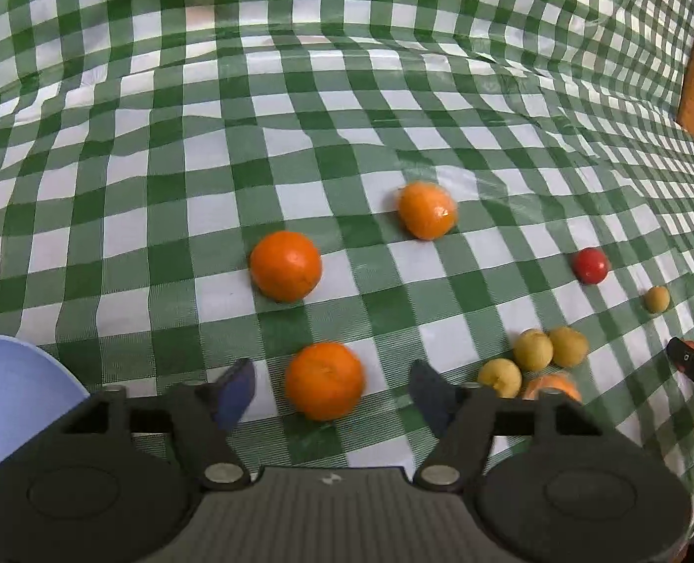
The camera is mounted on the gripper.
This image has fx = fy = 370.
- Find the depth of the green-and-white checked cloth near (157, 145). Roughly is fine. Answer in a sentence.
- From the lens, the green-and-white checked cloth near (157, 145) is about 23cm away.
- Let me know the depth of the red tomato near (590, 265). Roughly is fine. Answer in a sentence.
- In this image, the depth of the red tomato near (590, 265) is roughly 24cm.
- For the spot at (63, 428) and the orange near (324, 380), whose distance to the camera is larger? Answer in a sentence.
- Of the spot at (63, 428) and the orange near (324, 380), the one sitting further away is the orange near (324, 380).
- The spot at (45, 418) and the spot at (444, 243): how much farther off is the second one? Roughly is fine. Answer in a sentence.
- The spot at (444, 243) is farther from the camera than the spot at (45, 418) by 11cm.
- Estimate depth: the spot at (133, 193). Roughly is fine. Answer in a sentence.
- In this image, the depth of the spot at (133, 193) is roughly 21cm.
